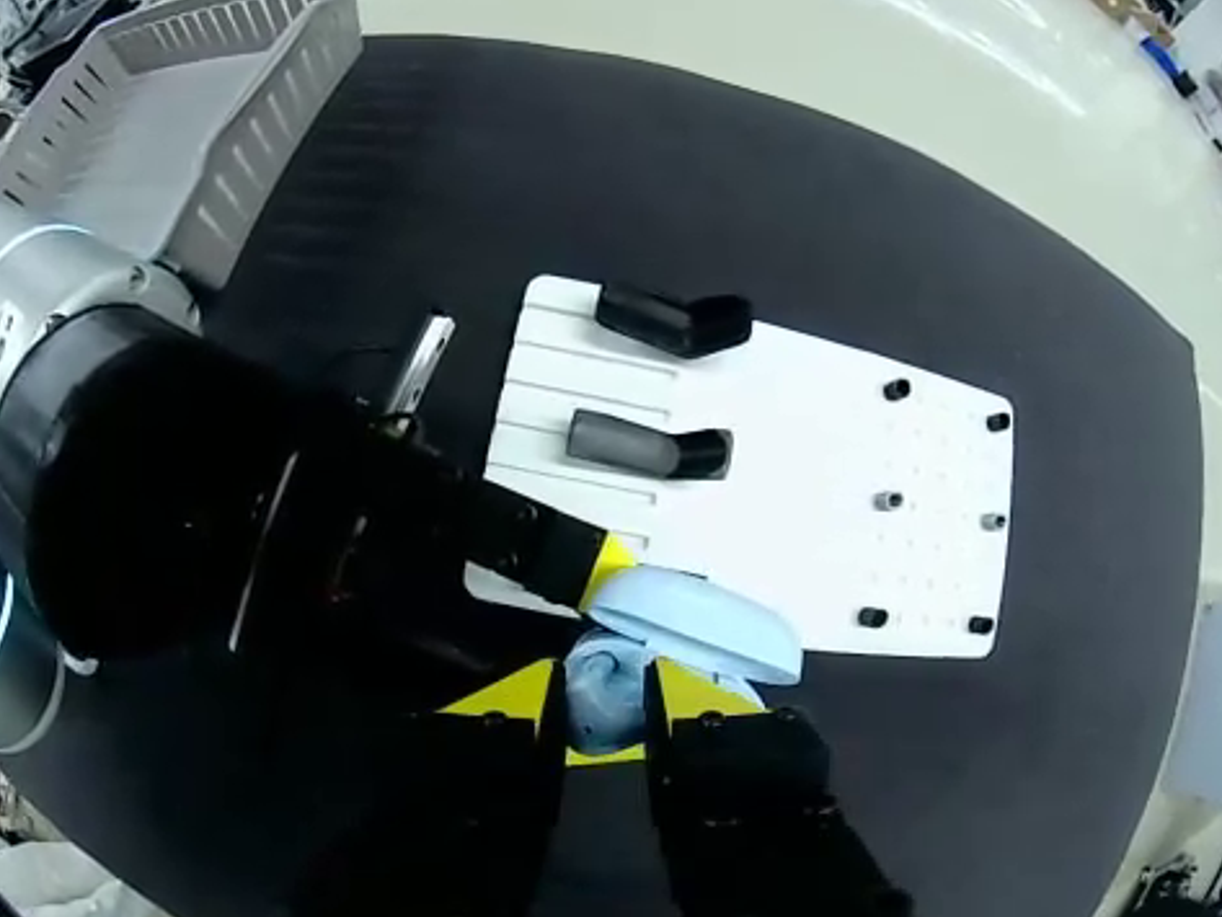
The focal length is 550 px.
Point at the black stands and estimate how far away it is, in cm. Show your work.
Position in the image: (649, 448)
Edges: (566, 436), (730, 460)
Size in the image = √((730 - 566)² + (460 - 436)²) = 166 px
Physical size ≈ 6.7 cm
Distance = focal length · physical size / size in the image = 550 · 6.7 / 166 = 22.2 cm
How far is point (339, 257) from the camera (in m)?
0.254
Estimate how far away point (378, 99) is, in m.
0.272
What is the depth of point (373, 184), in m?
0.262
